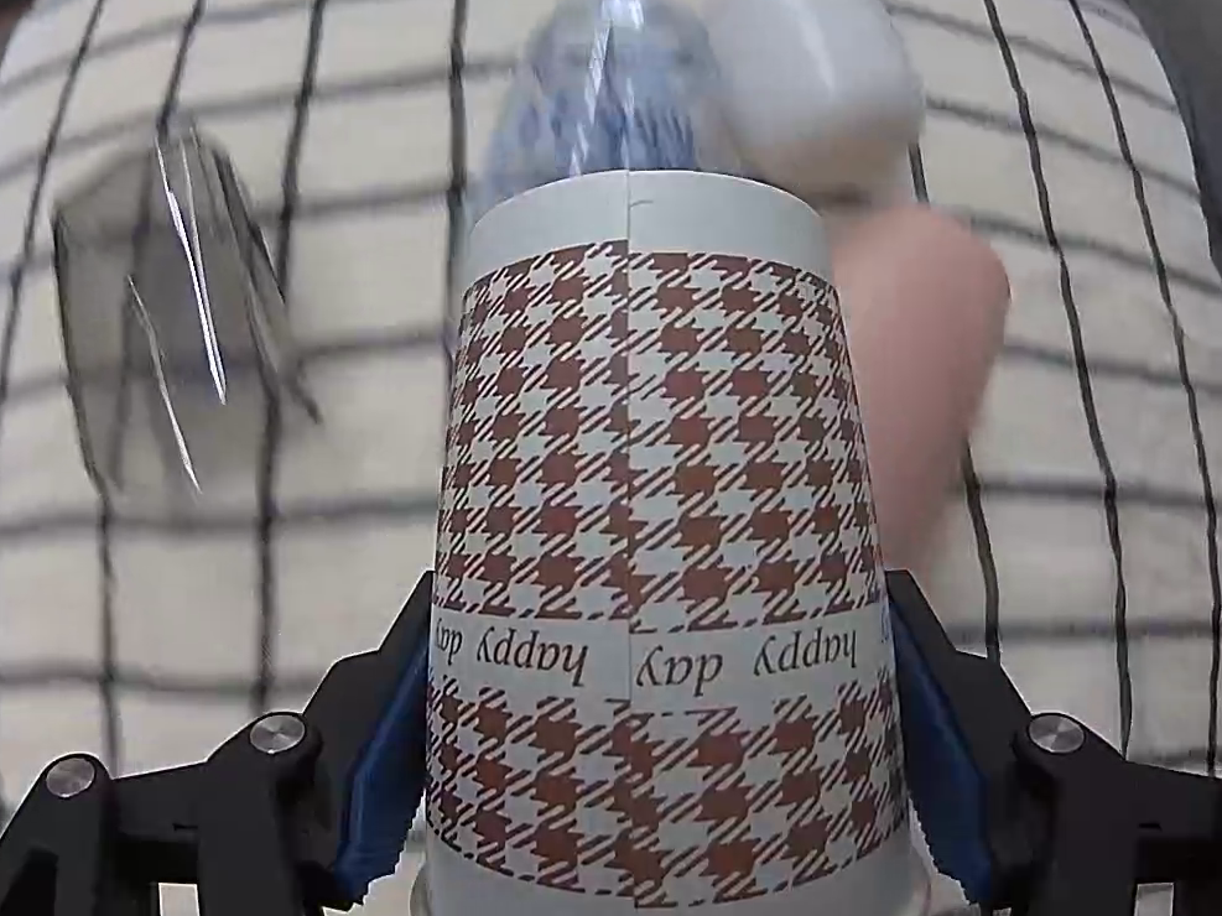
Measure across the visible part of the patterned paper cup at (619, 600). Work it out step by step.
Real span ≈ 5.2 cm
Edge pixels: (435, 589), (884, 618)
Apparent span = sqrt((884 - 435)^2 + (618 - 589)^2) = 450 px
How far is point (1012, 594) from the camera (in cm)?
23.9
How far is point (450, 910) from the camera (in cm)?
7.0
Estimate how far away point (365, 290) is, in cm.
24.0
